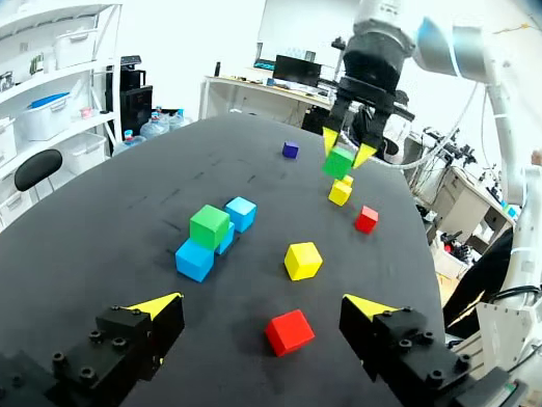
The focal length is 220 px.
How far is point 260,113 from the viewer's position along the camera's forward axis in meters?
3.216

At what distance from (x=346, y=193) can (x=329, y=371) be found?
294mm

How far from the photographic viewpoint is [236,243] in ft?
0.879

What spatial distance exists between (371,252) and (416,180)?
250.7 centimetres

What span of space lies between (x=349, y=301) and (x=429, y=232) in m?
2.096

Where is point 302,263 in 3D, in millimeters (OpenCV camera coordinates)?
(34, 63, 226)

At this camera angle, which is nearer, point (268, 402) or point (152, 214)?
point (268, 402)

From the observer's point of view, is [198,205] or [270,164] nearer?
[198,205]

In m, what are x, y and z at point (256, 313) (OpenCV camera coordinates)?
(-0.013, 0.109, 0.198)

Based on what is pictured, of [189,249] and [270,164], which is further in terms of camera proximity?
[270,164]

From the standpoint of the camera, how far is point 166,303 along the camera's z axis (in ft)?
0.276

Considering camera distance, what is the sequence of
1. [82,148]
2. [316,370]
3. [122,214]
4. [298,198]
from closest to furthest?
[316,370], [122,214], [298,198], [82,148]

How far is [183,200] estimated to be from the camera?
1.026 ft

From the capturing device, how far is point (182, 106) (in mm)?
2388

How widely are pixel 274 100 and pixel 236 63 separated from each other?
0.832 metres

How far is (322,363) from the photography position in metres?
0.162

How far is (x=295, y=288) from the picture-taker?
23.2cm

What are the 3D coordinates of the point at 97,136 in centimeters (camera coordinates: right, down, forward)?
(-133.6, -55.2, 124.3)

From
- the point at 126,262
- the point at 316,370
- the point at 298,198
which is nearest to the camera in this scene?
the point at 316,370

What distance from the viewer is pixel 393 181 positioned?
57.6 centimetres

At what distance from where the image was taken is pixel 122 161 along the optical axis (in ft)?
1.214

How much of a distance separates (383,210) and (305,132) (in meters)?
0.437

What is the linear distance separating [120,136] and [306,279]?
1.733 metres
